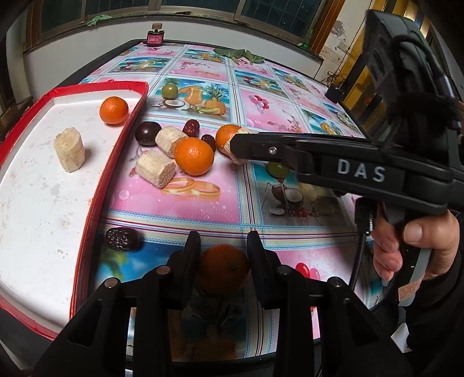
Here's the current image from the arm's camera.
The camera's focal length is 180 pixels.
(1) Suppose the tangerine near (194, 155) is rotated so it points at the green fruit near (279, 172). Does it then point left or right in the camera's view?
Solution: right
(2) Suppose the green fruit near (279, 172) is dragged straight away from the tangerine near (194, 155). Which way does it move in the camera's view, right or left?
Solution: right
